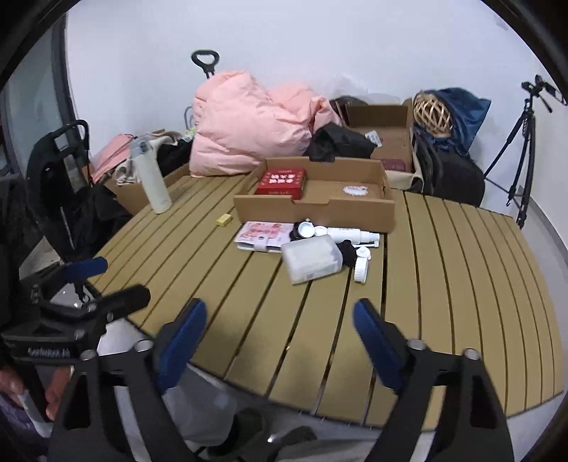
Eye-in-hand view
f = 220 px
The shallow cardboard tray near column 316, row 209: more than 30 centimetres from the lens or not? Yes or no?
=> Yes
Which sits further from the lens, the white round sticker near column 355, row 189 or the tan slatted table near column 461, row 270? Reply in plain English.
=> Comparing the tan slatted table near column 461, row 270 with the white round sticker near column 355, row 189, the object at greater depth is the white round sticker.
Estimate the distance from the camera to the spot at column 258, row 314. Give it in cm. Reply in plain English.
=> The spot at column 258, row 314 is at a depth of 29.0 centimetres.
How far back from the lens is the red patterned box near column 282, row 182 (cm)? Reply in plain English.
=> Along the camera's viewing axis, the red patterned box near column 282, row 182 is 50.0 centimetres out.
